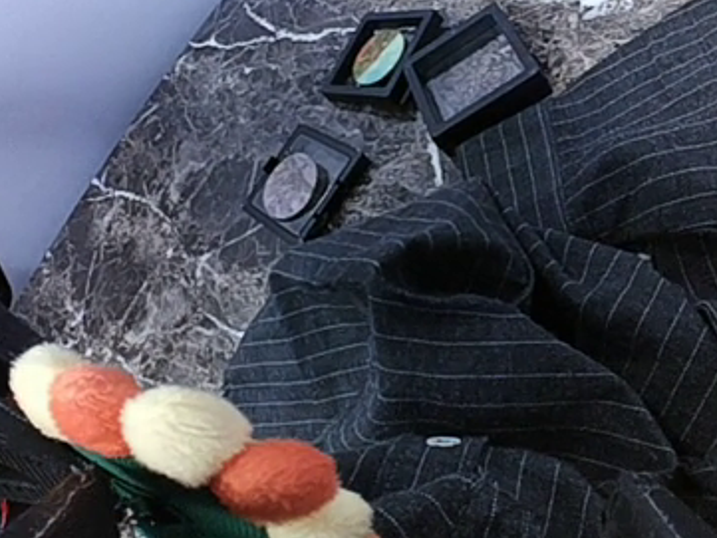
Suppose a sheet of paper hides the photo's left half. Would most of the brooch at pixel (211, 477) be hidden?
yes
If a marble started at the garment at pixel (698, 251) and rolled straight toward the left edge of the photo, would it cross the photo's centre line?
yes
